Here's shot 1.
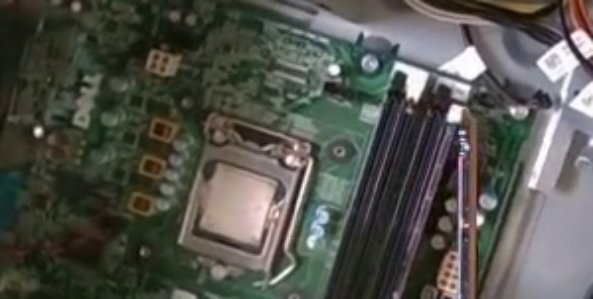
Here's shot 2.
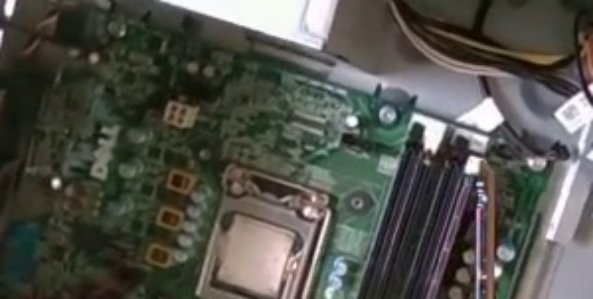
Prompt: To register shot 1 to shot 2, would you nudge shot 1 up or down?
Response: down

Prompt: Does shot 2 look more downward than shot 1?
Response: no

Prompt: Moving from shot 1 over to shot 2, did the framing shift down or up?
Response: up

